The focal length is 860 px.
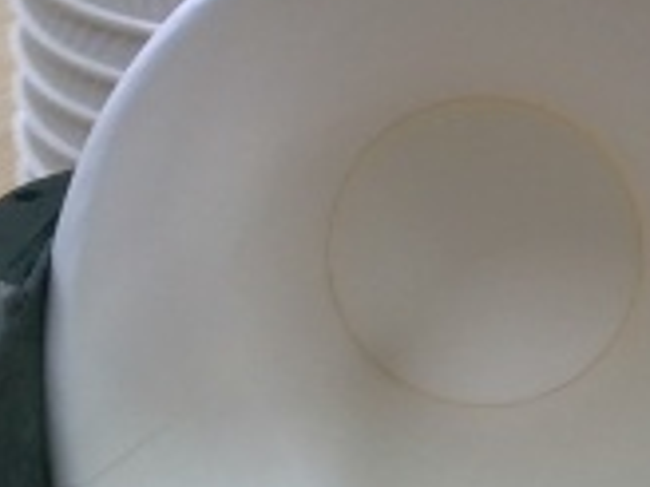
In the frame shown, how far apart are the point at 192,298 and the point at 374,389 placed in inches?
1.09

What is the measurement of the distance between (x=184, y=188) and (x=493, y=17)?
0.034m

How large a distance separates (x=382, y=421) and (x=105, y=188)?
0.146ft

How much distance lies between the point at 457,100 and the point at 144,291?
0.129ft

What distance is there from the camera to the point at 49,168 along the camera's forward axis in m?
0.228

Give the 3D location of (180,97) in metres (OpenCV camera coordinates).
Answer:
(-0.013, -0.013, 0.077)

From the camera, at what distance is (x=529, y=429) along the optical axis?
0.333 ft

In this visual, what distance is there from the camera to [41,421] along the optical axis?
79 millimetres

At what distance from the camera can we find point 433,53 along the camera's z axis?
0.087 meters

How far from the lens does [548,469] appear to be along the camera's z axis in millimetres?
97

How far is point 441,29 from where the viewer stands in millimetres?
84

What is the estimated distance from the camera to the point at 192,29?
72 mm

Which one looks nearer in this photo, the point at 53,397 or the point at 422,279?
the point at 53,397

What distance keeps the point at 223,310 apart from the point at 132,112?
27mm

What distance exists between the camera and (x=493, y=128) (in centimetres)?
9.6

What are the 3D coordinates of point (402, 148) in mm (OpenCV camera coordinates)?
(9, -11, 98)

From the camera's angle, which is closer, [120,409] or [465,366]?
[120,409]

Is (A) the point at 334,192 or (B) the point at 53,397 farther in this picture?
(A) the point at 334,192

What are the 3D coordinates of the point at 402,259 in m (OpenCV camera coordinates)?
(0.009, 0.002, 0.104)

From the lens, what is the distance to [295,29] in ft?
0.258
